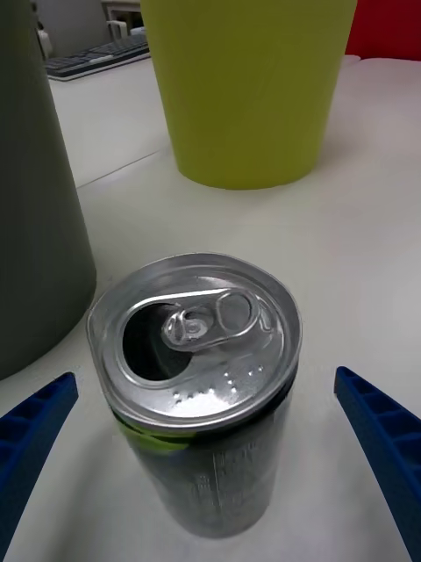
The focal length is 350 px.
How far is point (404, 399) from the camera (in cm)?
16.8
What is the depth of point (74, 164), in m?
0.408
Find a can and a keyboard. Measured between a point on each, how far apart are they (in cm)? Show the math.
Can: at (203, 375), depth ≈ 7.6 cm
Keyboard: at (135, 47), depth ≈ 80.6 cm
Offset in the image plane ≈ 60.0 cm
Depth offset = 80.6 - 7.6 = 73.0 cm
Distance = sqrt(offset in the image plane^2 + depth offset^2) = sqrt(60.0^2 + 73.0^2) = 94.5 cm
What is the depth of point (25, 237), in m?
0.168
